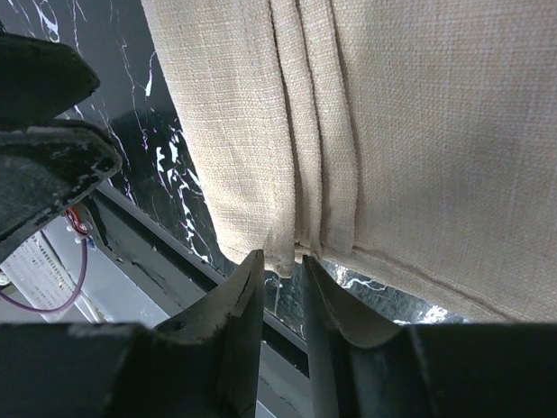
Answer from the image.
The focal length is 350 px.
Input: Distance between the spot at pixel 471,323 and the spot at pixel 116,212 please
A) 36.3 centimetres
B) 62.0 centimetres
Output: A
Input: When you look at this picture and think about how far things are from the camera, which would you say is nearer, the spot at pixel 116,212 or the spot at pixel 533,40?
A) the spot at pixel 533,40
B) the spot at pixel 116,212
Output: A
Input: Estimate the distance between the camera and the spot at pixel 431,336.
A) 3.4 centimetres
B) 1.6 centimetres
Output: A
Input: Find the distance between the spot at pixel 396,111 and the camera.
A) 4.9 centimetres
B) 48.1 centimetres
C) 22.5 centimetres
D) 10.5 centimetres
Output: D
Input: How far away from the viewer does the spot at pixel 471,323 sit?
A) 6.7 centimetres
B) 3.4 centimetres
Output: B
Input: What's the range from the camera to the spot at pixel 405,164?
A) 11.1 centimetres
B) 7.2 centimetres
Output: A
Input: What's the distance between the spot at pixel 533,40 and the spot at pixel 431,336?
A) 3.6 centimetres
B) 7.7 centimetres
Output: B
Input: How distant is the spot at pixel 396,111 from the spot at pixel 405,164, in cm?
Output: 1.7 centimetres
